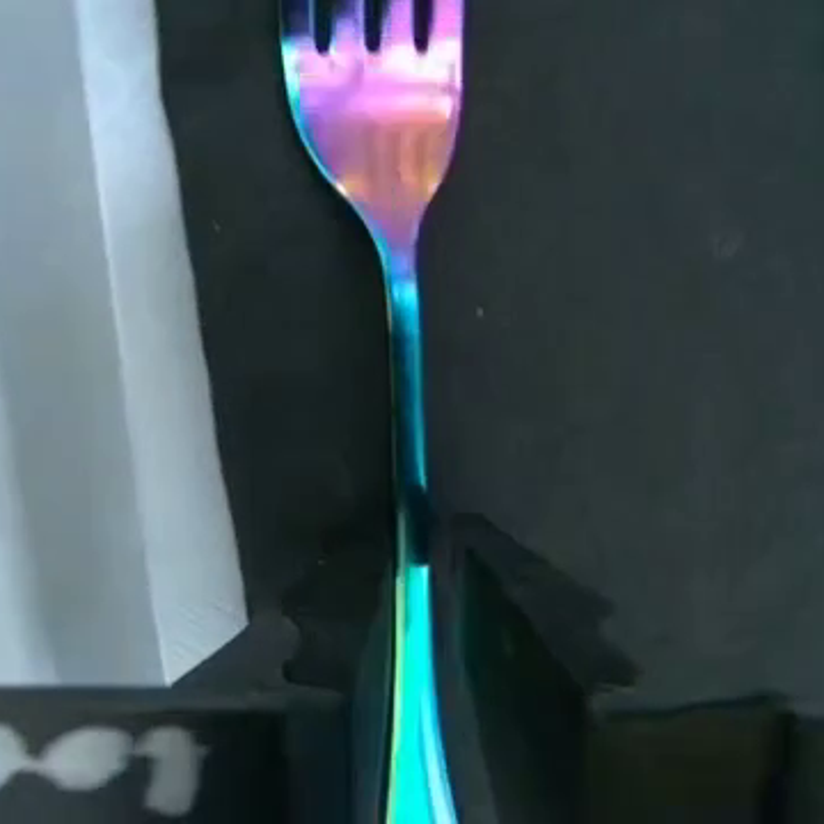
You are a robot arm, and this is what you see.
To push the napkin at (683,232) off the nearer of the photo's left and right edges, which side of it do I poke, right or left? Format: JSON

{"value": "left"}

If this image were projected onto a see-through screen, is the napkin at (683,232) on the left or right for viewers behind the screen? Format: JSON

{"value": "left"}

